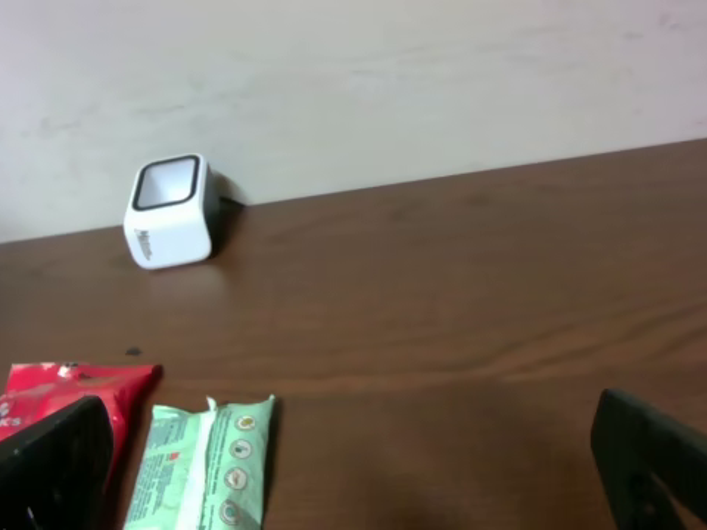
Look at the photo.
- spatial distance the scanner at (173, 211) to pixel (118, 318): 12.2 cm
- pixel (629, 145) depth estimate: 58.4 cm
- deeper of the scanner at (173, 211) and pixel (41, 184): pixel (41, 184)
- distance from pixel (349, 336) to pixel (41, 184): 50.7 cm
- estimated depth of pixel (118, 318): 45.2 cm
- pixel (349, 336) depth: 37.5 cm
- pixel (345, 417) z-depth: 30.7 cm
